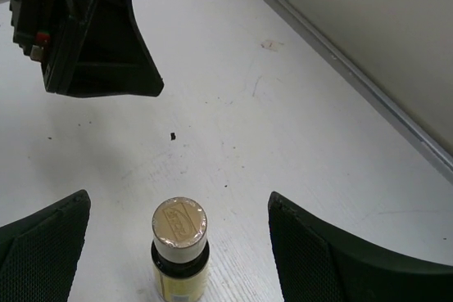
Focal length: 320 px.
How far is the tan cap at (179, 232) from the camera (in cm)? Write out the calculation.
Actual span ≈ 3.5 cm
Opposite edges: (179, 197), (179, 263)
Span in the image = 263 - 197 = 66 px
Distance from the camera = focal length * actual span / span in the image = 320 * 3.5 / 66 = 17.0 cm
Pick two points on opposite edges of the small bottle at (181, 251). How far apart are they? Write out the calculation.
Actual span ≈ 3.5 cm
Opposite edges: (151, 251), (209, 251)
Span in the image = 209 - 151 = 58 px
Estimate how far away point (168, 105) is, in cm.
39.6
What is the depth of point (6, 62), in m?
0.430
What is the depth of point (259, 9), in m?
0.502
